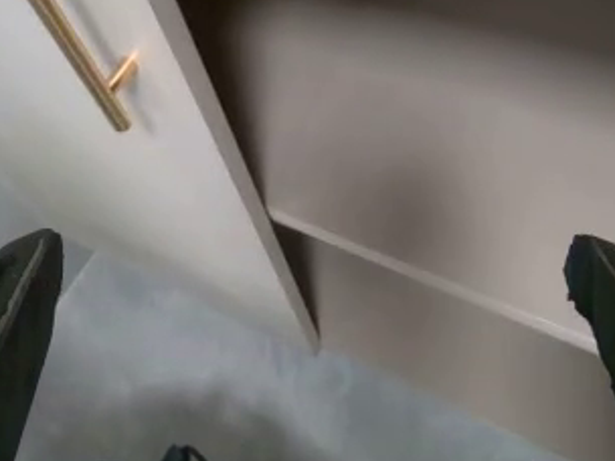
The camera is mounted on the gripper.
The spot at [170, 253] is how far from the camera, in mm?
Approximately 698 millimetres
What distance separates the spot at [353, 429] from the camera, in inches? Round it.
Approximately 32 inches
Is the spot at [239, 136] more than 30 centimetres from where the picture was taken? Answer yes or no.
Yes
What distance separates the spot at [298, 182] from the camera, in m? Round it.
Approximately 0.52 metres
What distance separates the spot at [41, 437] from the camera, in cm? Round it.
Approximately 90 centimetres
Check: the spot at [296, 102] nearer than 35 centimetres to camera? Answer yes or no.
No
